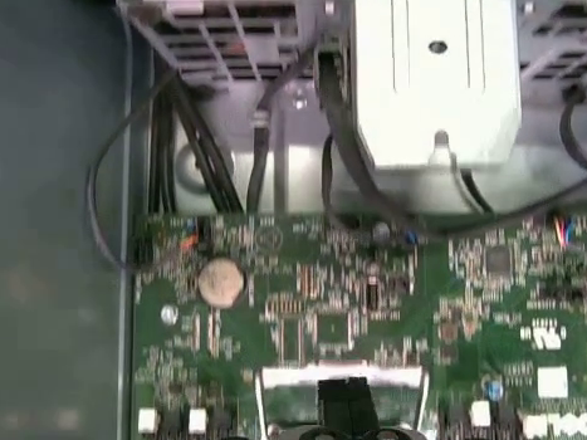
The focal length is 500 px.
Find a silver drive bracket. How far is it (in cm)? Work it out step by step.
Pixel: (435, 77)
Edge pixels: (355, 31), (516, 27)
Size in pixels = √((516 - 355)² + (31 - 27)²) = 161 px
True size ≈ 4.8 cm
Depth = focal length × true size / size in pixels = 500 × 4.8 / 161 = 14.9 cm
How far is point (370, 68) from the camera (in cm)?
14.6
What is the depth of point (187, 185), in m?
0.242
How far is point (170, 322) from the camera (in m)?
0.220
